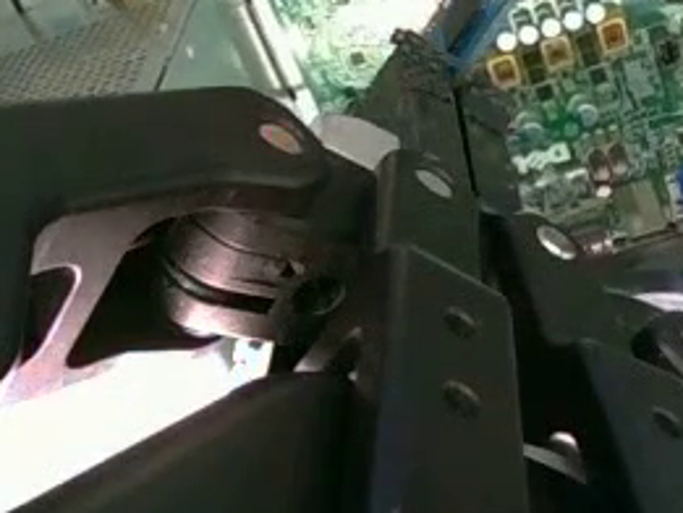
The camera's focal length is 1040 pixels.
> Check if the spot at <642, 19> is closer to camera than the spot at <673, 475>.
no
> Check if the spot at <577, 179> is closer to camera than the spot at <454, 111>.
no
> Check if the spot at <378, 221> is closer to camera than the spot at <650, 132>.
yes
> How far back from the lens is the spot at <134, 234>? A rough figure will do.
about 0.10 m
